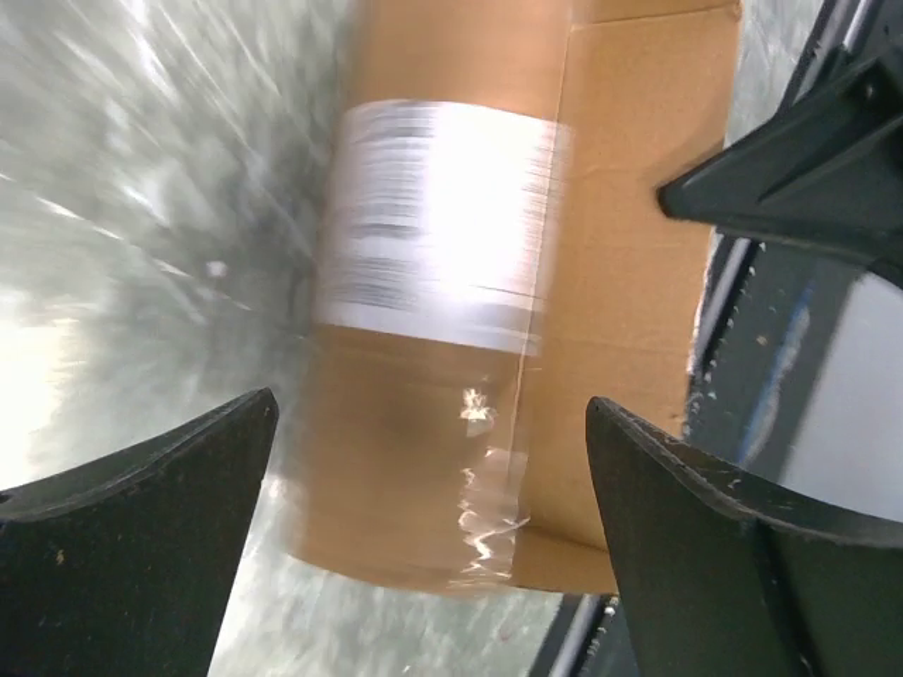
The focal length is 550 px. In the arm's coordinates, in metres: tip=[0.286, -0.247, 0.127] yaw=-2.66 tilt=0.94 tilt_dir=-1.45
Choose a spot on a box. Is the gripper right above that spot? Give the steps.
Box: pixel (621, 282)
Going straight down, the gripper lands at: (329, 374)
Error right in the picture ≈ 0.093 m
Error up in the picture ≈ 0.040 m
Picture right, in the arm's axes = (cos(yaw), sin(yaw)) = (cos(-2.66), sin(-2.66)) = (-0.886, -0.463)
Picture up, in the arm's axes = (-sin(yaw), cos(yaw)) = (0.463, -0.886)
Move = error right × picture right + error up × picture up = 0.093 × (-0.886, -0.463) + 0.040 × (0.463, -0.886) = (-0.064, -0.078) m
Goal = tip + move = (0.286, -0.247) + (-0.064, -0.078) = (0.222, -0.325) m
Length of the move = √((-0.064)² + (-0.078)²) = 0.101 m
Lined up (within 0.02 m)? 0.101 ≥ 0.02, so no
